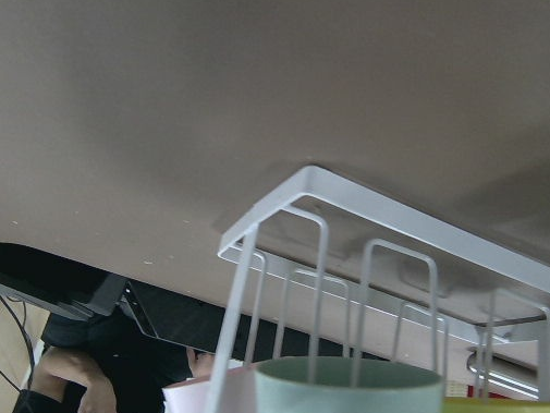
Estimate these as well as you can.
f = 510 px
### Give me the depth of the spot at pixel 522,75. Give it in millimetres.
I'd say 148mm.

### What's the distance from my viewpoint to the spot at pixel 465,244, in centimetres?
About 23.9cm from the camera.

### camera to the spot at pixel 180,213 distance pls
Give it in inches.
Estimated at 12.1in.

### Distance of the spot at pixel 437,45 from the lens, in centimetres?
Its depth is about 14.6cm.

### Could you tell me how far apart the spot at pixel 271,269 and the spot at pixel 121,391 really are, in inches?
It's about 49.8in.

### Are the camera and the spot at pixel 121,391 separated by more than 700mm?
yep

